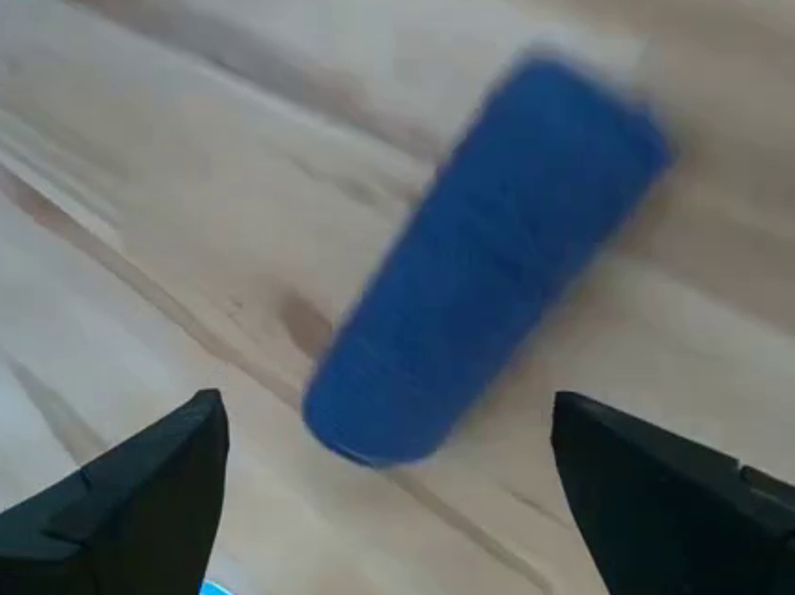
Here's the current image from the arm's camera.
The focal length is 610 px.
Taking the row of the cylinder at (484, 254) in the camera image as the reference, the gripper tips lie below it.
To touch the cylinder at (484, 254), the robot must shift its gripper 0.019 metres to the right, 0.023 metres up and 0.027 metres forward.
